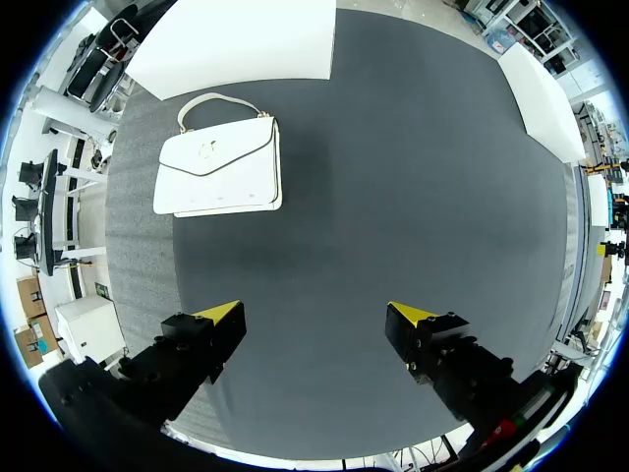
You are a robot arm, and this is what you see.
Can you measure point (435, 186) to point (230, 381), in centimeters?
My estimate is 55.1 cm.

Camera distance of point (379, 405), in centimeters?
Approximately 33.0 cm.

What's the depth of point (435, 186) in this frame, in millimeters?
It's roughly 313 mm from the lens.

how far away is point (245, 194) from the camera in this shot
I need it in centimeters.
It's about 25.0 cm away.

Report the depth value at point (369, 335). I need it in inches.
12.7 in, roughly.

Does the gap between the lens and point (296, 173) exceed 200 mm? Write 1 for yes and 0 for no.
1

